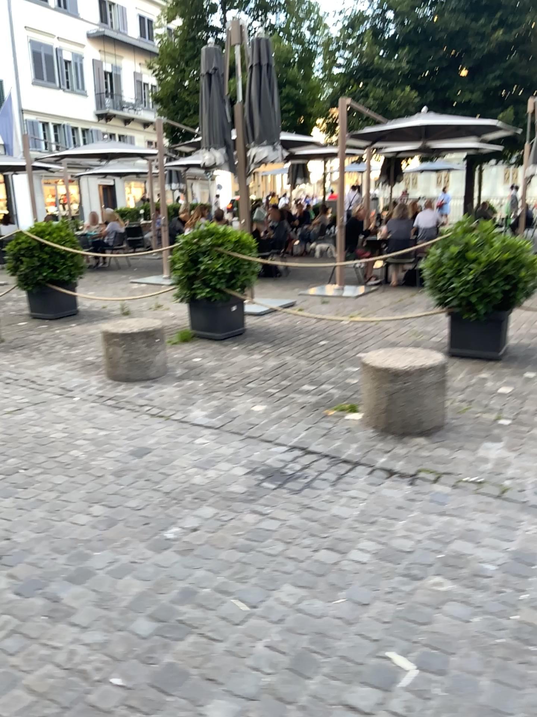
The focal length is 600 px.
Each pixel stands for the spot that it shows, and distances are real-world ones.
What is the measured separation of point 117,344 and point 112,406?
0.74m

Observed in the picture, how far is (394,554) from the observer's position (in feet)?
7.50

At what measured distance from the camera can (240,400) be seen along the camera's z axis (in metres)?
4.15

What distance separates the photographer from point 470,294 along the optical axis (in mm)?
4781

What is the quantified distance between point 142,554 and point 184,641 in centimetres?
53

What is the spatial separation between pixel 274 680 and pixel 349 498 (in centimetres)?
116

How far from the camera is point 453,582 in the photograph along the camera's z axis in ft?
6.92

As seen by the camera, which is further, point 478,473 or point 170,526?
point 478,473

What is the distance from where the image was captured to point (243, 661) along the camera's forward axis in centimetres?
175

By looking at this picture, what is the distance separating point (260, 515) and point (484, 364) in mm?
2895

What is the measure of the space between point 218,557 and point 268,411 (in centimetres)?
170

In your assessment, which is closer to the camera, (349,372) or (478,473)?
(478,473)

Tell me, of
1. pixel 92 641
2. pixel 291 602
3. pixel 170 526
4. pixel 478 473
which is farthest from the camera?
pixel 478 473

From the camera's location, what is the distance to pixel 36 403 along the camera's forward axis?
411 cm

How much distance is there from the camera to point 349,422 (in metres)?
3.69

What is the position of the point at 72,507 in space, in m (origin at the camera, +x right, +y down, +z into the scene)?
(-0.87, 0.70, 2.69)

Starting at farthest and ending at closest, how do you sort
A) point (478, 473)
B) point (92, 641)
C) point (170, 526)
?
1. point (478, 473)
2. point (170, 526)
3. point (92, 641)

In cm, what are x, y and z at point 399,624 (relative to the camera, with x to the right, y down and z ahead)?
(42, 86, 189)

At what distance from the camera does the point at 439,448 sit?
3.29 metres

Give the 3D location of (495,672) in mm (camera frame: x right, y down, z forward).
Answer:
(643, 907, 1699)

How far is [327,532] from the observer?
2.45 metres

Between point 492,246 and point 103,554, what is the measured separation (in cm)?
390
